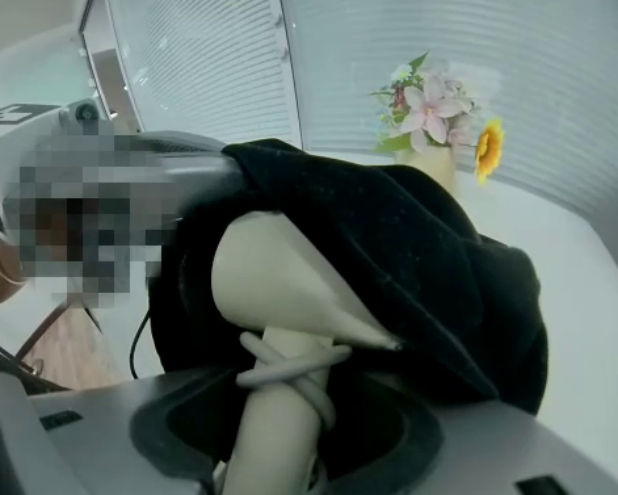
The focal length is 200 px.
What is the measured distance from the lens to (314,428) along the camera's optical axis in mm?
59

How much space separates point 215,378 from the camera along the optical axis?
6.1 centimetres

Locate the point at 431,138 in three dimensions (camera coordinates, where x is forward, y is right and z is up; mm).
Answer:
(236, 168, 150)

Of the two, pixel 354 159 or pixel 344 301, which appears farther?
pixel 354 159

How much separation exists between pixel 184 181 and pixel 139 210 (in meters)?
0.03

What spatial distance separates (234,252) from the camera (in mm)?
81

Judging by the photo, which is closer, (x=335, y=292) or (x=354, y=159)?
(x=335, y=292)

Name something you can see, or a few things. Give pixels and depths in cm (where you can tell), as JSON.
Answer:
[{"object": "black cloth bag", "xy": [428, 263]}, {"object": "cream plastic hair dryer", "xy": [270, 263], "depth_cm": 7.8}, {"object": "grey cord", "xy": [285, 365]}]

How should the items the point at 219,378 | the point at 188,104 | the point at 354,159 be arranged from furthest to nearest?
the point at 188,104, the point at 354,159, the point at 219,378

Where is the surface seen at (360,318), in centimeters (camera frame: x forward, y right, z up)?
(7.2, 2.0, -2.7)

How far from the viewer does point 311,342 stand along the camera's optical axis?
0.249 ft

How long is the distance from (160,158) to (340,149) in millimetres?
542

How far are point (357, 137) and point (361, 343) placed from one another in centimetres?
54.9

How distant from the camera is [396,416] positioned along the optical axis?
4.7cm

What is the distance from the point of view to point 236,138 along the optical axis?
0.67 m

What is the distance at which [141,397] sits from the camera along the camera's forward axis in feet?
0.12

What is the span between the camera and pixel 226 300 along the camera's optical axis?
3.19 inches

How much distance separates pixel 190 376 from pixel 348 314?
0.214ft
